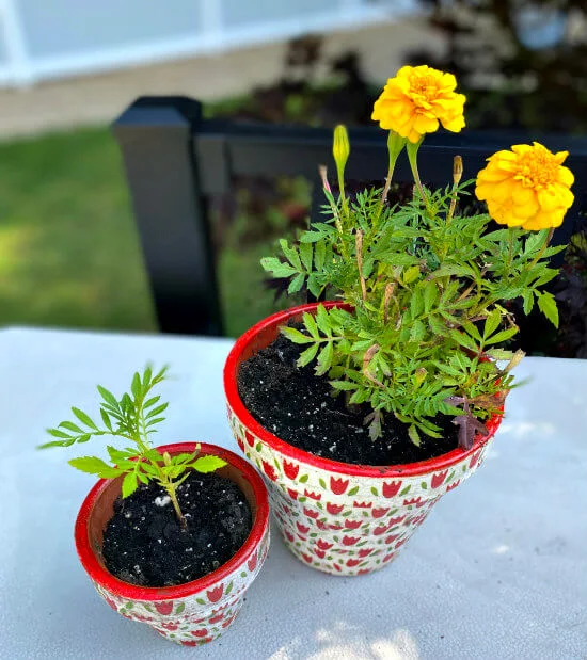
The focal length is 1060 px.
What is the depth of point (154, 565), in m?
0.607
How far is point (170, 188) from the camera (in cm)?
91.1
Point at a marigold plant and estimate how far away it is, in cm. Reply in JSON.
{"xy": [425, 272], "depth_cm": 61.7}
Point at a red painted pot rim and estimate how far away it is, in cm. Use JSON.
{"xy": [307, 455], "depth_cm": 58.3}
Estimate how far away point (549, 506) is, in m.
0.741
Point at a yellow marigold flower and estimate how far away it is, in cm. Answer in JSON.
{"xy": [526, 187], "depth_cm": 50.8}
